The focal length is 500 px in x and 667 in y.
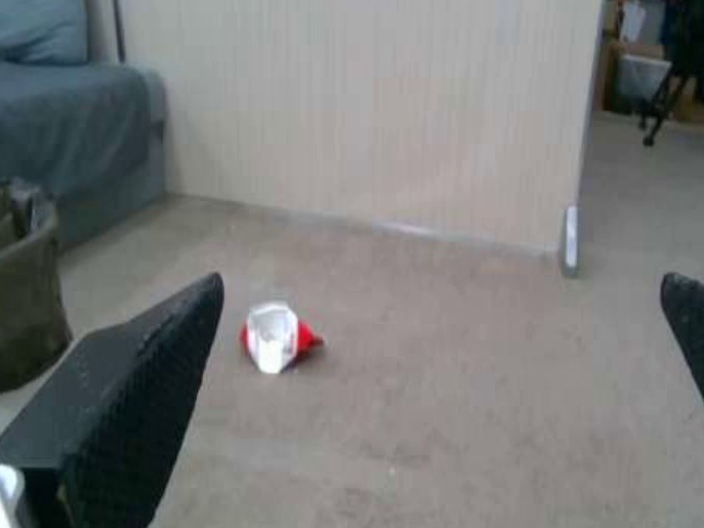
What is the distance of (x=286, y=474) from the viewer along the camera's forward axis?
2.159ft

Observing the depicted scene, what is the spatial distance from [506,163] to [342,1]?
21.54 inches

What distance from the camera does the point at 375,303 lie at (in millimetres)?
1064

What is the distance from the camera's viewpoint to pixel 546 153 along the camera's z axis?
4.299 feet

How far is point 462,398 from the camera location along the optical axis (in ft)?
2.638

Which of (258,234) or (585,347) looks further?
(258,234)

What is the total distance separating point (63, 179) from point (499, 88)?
1.055 meters

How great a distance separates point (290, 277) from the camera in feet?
3.782

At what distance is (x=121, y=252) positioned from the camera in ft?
4.086

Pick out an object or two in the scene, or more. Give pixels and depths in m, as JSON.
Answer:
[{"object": "red-and-white cup", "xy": [276, 336], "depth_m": 0.863}]

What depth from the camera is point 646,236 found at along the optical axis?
149.0cm

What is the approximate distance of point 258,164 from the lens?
1.539 metres

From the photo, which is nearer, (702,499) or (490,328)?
(702,499)

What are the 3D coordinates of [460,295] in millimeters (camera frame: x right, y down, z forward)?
(246, 53, 1113)

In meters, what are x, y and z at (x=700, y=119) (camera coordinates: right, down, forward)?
(2.438, -0.764, 3.291)

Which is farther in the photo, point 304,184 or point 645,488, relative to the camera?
point 304,184

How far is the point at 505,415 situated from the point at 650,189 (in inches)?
63.73

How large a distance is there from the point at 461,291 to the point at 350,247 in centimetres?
32.9
